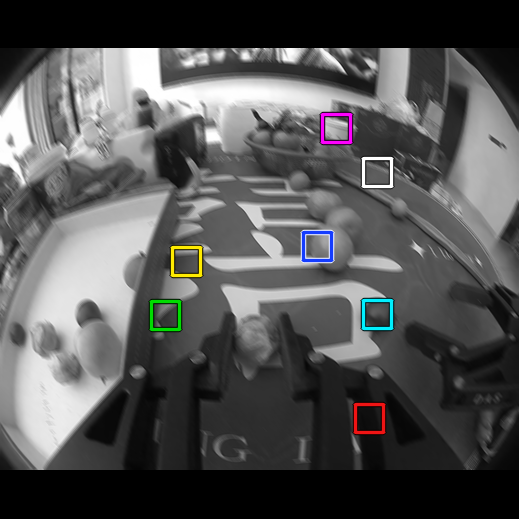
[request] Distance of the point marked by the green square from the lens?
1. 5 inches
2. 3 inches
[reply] 1.
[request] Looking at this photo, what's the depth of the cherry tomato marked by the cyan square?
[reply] 4 inches
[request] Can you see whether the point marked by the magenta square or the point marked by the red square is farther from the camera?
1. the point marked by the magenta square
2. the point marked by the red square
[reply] 1.
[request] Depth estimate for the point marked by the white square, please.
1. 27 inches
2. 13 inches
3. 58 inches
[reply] 2.
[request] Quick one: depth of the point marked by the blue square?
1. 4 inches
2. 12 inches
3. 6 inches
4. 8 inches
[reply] 3.
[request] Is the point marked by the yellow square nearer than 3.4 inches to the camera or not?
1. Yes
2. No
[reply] 2.
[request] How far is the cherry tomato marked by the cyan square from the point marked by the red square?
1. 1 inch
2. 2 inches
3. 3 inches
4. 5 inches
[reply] 3.
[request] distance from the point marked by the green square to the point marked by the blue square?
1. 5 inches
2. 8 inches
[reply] 1.
